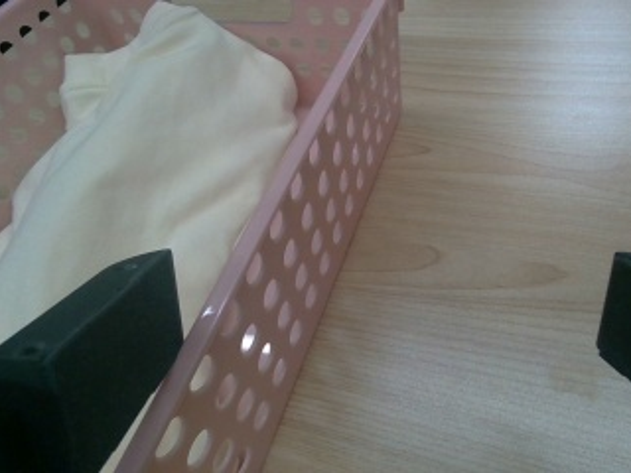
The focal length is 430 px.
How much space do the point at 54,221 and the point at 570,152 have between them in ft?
0.759

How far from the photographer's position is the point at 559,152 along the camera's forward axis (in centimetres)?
19.9

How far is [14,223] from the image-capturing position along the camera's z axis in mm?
239

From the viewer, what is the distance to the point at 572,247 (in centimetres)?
17.1

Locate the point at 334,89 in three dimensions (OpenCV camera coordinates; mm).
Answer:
(6, -46, 133)

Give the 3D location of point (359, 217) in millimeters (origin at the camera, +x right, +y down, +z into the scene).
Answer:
(22, -9, 204)

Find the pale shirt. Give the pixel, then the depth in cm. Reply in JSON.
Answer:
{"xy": [131, 168], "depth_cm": 19.5}

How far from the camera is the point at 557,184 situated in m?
0.189

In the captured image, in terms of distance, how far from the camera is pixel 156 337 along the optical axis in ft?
0.263

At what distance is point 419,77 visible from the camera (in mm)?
255

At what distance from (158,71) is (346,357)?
0.539 ft

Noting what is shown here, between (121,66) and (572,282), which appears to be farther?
(121,66)

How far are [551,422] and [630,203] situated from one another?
0.337 ft

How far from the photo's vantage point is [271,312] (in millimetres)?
135

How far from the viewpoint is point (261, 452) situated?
0.151 metres

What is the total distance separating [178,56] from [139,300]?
0.185m

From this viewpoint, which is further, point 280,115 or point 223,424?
point 280,115

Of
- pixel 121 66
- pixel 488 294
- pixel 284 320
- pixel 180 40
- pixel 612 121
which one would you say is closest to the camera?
pixel 284 320
